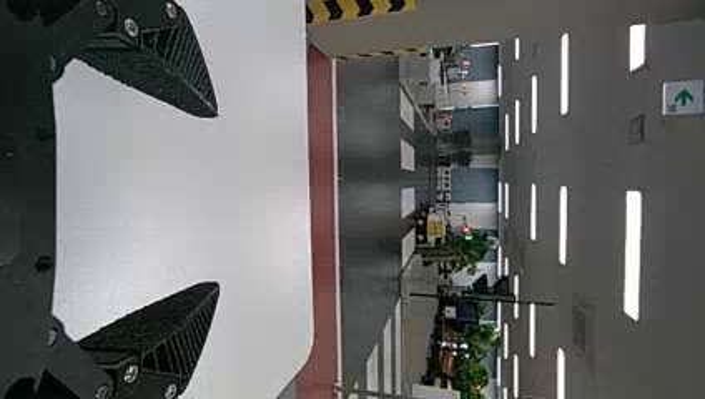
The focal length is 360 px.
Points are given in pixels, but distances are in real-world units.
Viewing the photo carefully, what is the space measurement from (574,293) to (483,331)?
669.5cm

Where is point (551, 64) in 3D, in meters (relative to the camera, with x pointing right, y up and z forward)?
(3.757, 2.606, 6.966)

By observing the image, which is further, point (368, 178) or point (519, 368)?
point (519, 368)

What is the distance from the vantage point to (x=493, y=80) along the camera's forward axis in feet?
38.75

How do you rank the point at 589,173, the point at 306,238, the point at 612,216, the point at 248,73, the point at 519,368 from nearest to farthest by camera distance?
1. the point at 248,73
2. the point at 306,238
3. the point at 612,216
4. the point at 589,173
5. the point at 519,368

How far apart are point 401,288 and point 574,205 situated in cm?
311.2

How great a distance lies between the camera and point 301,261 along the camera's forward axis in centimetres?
55.3

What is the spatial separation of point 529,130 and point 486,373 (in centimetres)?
692.3

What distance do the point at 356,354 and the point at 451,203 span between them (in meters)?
10.33

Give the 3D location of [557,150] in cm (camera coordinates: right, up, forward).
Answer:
(358.6, 85.3, 644.0)

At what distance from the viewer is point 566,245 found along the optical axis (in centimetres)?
588.3

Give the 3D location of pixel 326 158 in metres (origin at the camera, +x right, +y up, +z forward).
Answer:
(-0.258, 0.324, 2.991)

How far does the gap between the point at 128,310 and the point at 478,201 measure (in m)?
13.71

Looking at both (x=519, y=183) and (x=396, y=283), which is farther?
(x=519, y=183)

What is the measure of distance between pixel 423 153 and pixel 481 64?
416.9 cm

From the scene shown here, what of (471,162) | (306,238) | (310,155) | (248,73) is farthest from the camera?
(471,162)

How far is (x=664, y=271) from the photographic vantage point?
10.079ft

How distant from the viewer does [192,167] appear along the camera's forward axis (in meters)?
0.33

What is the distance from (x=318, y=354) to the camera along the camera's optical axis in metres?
2.81

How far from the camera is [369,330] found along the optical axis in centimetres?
433.0

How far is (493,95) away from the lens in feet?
39.30

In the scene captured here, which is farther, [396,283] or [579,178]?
[396,283]

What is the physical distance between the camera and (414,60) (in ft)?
22.71
